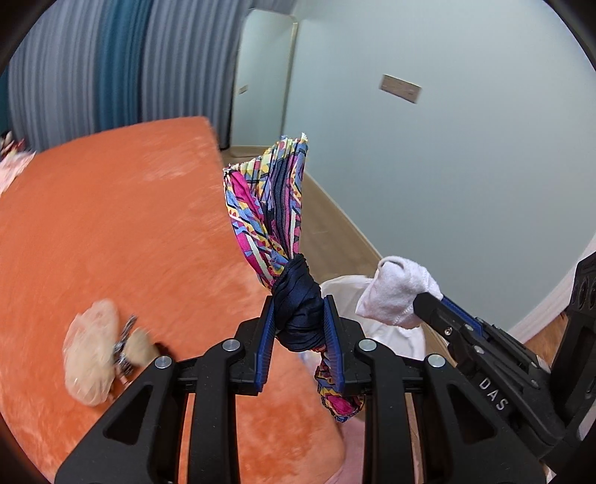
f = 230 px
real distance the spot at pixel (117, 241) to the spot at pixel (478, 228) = 117.9 cm
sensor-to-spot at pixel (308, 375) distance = 33.4 cm
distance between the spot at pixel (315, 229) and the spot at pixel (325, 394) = 126.4 cm
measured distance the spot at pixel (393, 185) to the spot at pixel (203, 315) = 103.2 cm
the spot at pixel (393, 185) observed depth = 105.8 cm
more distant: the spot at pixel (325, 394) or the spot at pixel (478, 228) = the spot at pixel (478, 228)
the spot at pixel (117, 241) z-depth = 43.0 cm
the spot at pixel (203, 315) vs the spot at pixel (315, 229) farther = the spot at pixel (315, 229)
